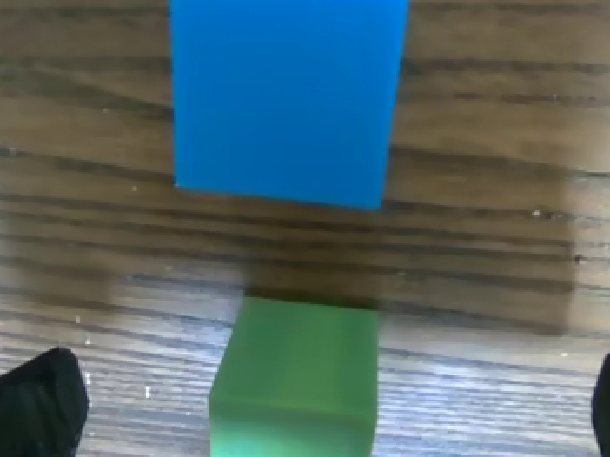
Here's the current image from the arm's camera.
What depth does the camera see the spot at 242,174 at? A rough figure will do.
3 inches.

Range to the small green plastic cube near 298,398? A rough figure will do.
4 inches.

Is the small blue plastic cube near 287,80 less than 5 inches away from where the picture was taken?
Yes.

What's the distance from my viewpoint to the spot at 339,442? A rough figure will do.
4 inches.

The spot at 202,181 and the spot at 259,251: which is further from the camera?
The spot at 259,251.

